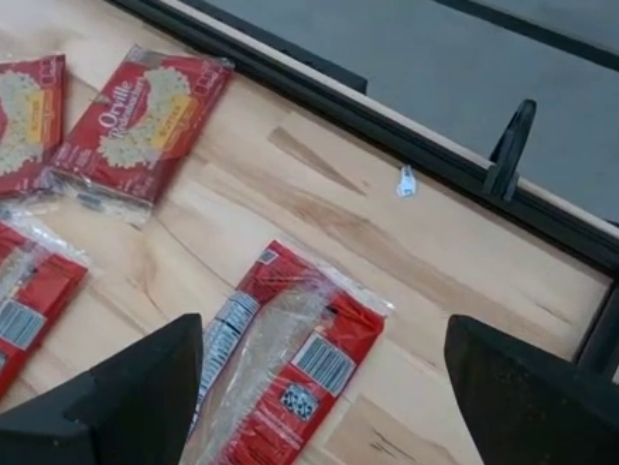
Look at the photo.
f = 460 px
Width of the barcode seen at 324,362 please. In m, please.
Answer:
0.026 m
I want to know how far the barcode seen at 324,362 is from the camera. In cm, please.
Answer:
31.5 cm
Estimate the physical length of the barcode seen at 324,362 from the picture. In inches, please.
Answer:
1.5 in
